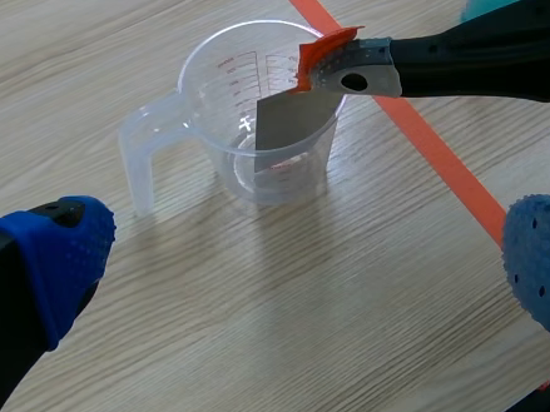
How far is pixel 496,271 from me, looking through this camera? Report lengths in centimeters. Maybe 30.6 cm.
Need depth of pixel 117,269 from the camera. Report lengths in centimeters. Pixel 117,269 sits about 31.5 cm away.
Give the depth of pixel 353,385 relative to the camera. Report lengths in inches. The depth is 11.1 in.
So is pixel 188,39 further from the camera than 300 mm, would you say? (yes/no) Yes.
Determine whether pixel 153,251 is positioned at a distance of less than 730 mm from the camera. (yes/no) Yes.
